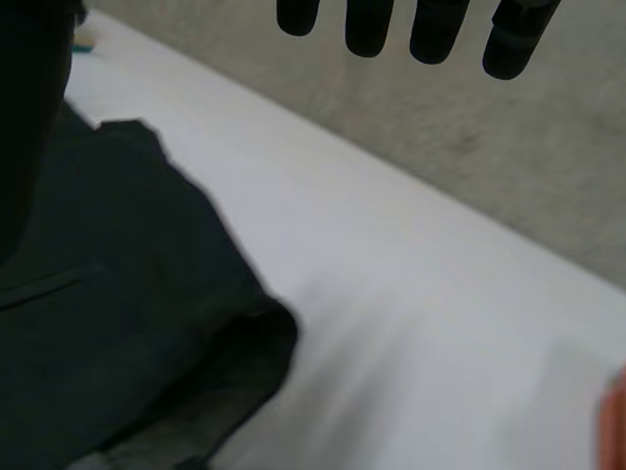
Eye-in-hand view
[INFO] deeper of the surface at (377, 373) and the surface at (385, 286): surface at (385, 286)
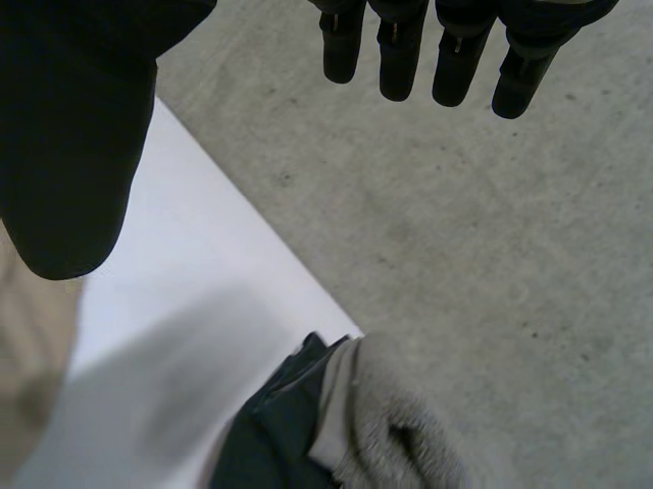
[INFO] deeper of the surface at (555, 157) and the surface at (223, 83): surface at (223, 83)
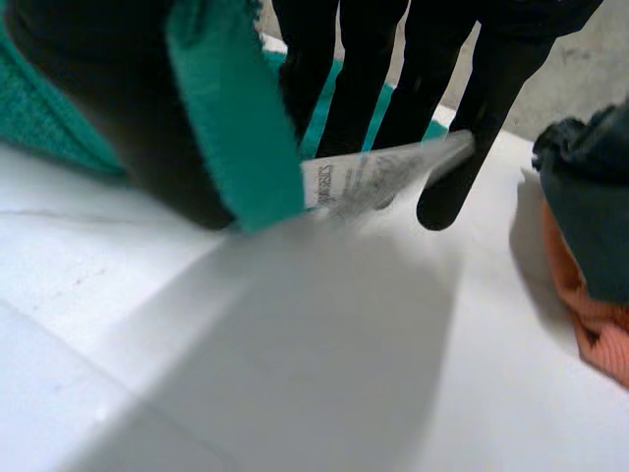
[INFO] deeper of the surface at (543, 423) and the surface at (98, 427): surface at (543, 423)
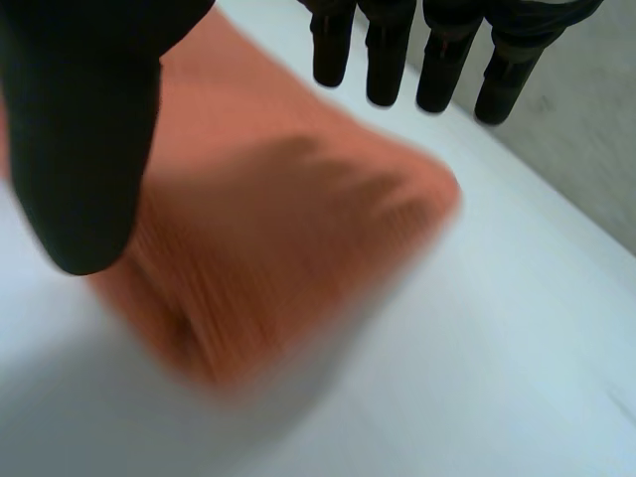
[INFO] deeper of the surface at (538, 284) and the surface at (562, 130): surface at (562, 130)
